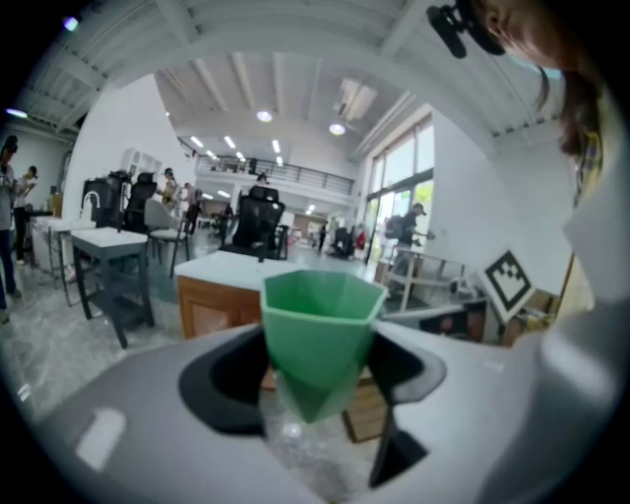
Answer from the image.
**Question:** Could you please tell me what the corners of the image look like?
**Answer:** Dark, with a rounded vignette

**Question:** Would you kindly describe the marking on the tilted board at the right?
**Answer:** A black and white square marker pattern

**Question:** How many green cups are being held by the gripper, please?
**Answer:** One

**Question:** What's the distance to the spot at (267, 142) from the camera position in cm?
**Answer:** 530 centimeters

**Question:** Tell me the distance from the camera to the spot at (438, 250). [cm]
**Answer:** 211 centimeters

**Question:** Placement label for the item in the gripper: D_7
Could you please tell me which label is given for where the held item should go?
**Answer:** D_7

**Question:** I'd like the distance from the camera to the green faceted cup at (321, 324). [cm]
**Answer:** 7 centimeters

